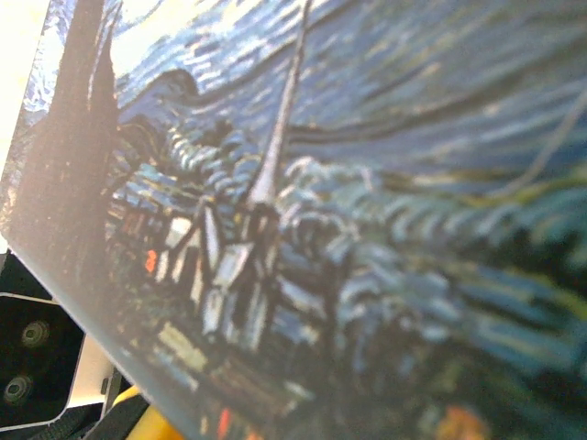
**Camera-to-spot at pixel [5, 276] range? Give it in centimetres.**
12.1

